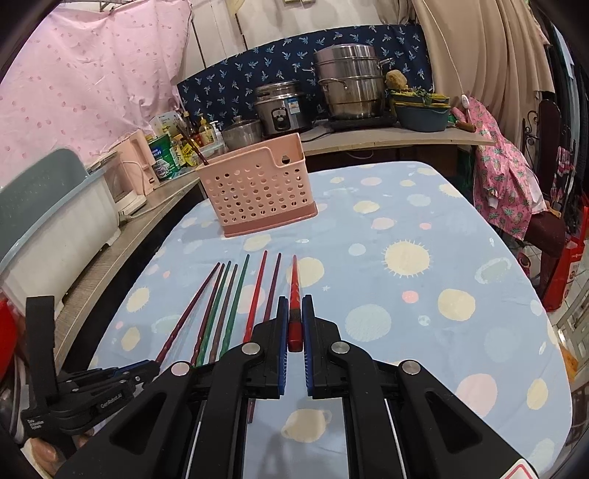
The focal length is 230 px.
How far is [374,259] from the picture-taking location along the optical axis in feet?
0.95

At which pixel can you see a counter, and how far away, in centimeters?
[386, 140], 62.5 centimeters

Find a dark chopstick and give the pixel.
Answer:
(192,144)

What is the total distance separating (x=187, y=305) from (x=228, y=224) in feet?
0.57

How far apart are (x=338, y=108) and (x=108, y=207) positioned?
2.838ft

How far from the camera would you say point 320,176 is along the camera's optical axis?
0.56 metres

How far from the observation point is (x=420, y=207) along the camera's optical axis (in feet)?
1.16

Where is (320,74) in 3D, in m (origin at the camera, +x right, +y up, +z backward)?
(0.098, 0.696, -0.721)

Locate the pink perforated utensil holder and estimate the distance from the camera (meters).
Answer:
(257, 188), 0.375 meters

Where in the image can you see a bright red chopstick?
[293, 295]

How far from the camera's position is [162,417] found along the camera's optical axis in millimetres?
39

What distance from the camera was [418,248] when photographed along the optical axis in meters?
0.28

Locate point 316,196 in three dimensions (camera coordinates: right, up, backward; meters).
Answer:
(0.044, 0.108, -0.476)

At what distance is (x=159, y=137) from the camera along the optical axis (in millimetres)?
764

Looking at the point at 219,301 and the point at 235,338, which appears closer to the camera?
the point at 235,338

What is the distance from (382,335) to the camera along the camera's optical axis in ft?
0.68

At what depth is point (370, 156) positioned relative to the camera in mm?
730

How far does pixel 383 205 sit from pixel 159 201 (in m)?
0.59

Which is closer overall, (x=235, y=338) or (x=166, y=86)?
(x=235, y=338)

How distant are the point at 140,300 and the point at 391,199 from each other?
508mm

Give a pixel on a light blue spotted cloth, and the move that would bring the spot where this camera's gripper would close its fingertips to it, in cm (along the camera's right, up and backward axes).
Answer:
(423,280), offset (15.1, -0.3, -11.2)

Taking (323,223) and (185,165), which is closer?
(323,223)
